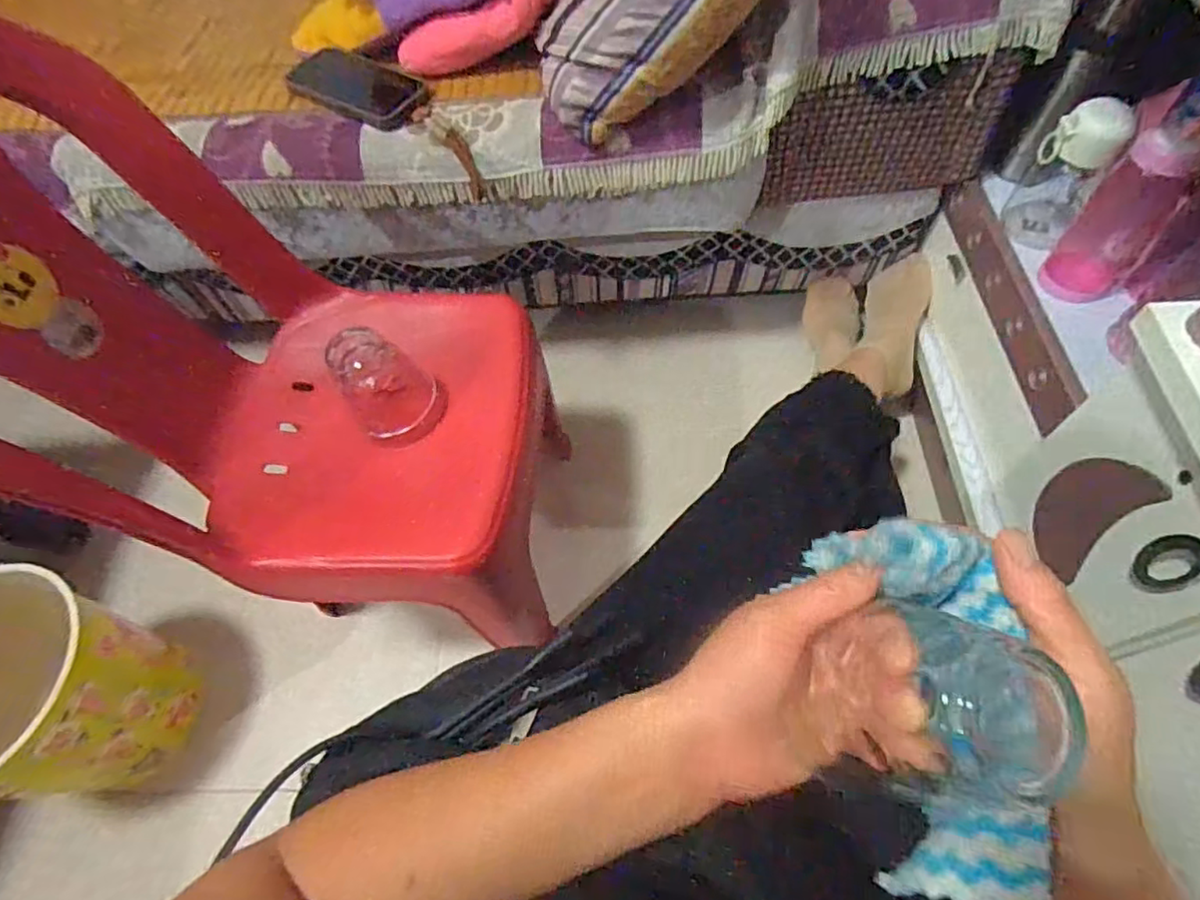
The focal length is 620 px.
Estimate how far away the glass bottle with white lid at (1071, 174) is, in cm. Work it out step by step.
Opposite edges: (1118, 98), (1012, 241)
True span across the view ~ 19.8 cm
Span in the image = sqrt((1118 - 1012)**2 + (241 - 98)**2) = 178 px
Depth = focal length * true span / span in the image = 620 * 19.8 / 178 = 69.0 cm
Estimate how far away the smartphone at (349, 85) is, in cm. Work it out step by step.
Opposite edges: (296, 63), (417, 110)
True span across the view ~ 14.3 cm
Span in the image = sqrt((417 - 296)**2 + (110 - 63)**2) = 130 px
Depth = focal length * true span / span in the image = 620 * 14.3 / 130 = 68.2 cm
